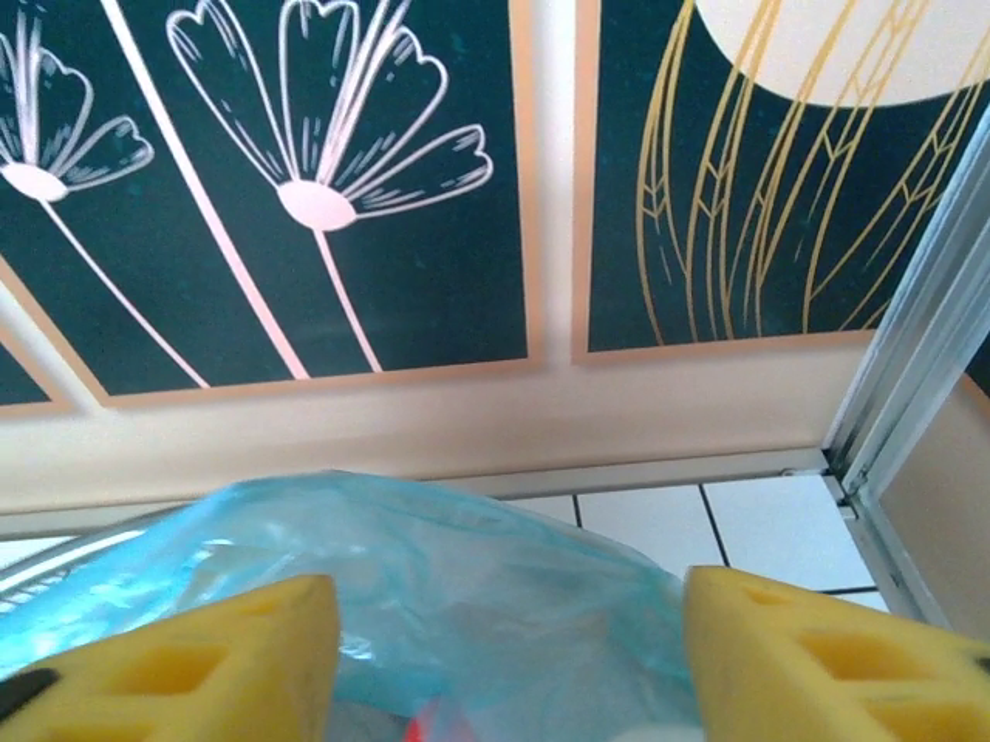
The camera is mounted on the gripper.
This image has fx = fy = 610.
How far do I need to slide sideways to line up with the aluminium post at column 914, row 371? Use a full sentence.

Measured left/right from the fingertips, the aluminium post at column 914, row 371 sits 29.1 cm right.

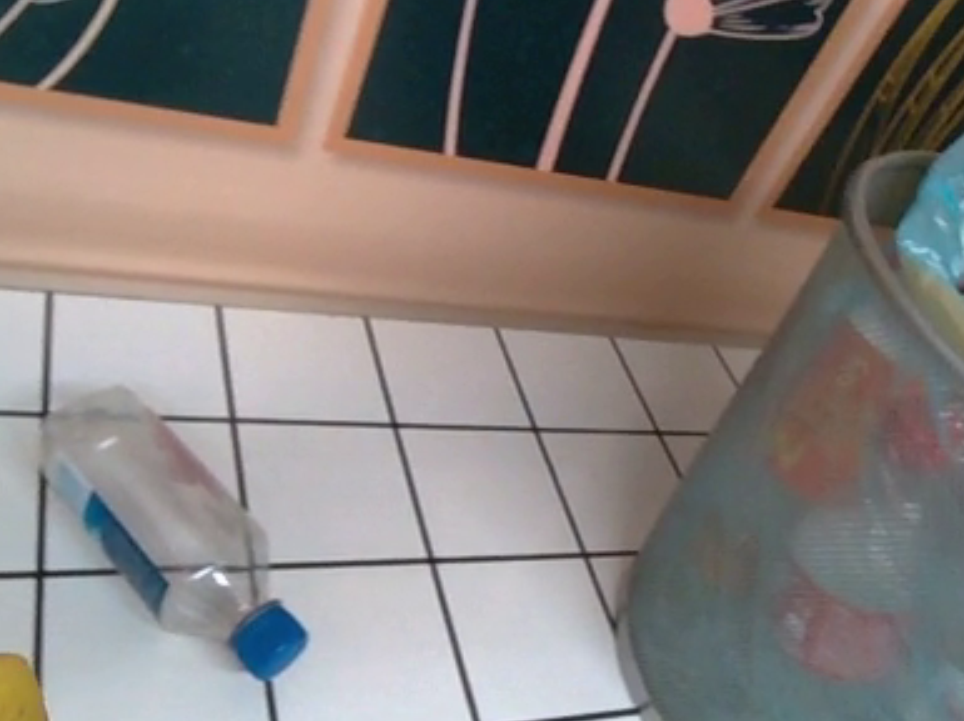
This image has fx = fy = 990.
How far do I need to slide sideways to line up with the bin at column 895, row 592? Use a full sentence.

Measured left/right from the fingertips, the bin at column 895, row 592 sits 15.2 cm right.

